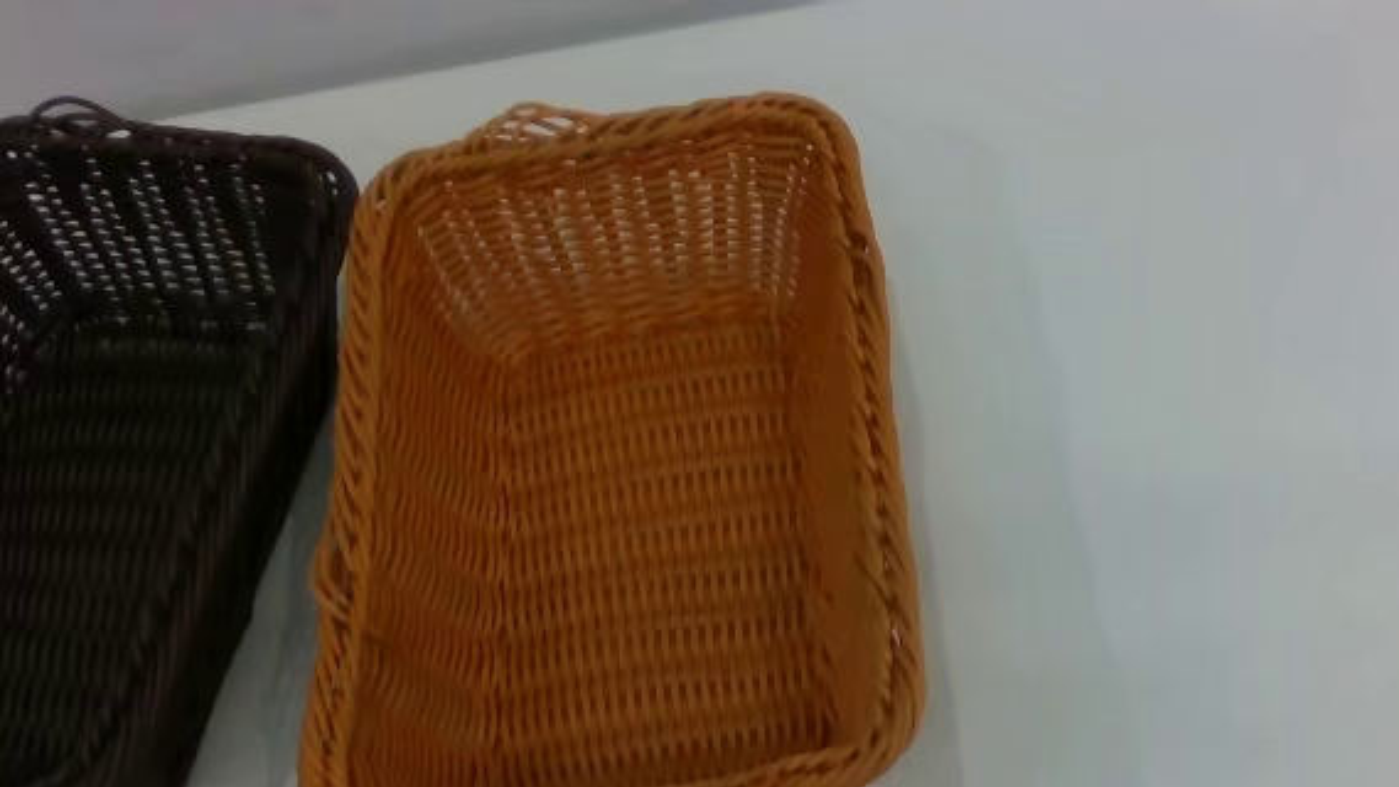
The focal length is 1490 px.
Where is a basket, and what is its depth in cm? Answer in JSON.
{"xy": [615, 576], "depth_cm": 58.0}
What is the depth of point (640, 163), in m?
0.590
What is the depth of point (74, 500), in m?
0.636
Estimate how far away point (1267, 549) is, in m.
0.550
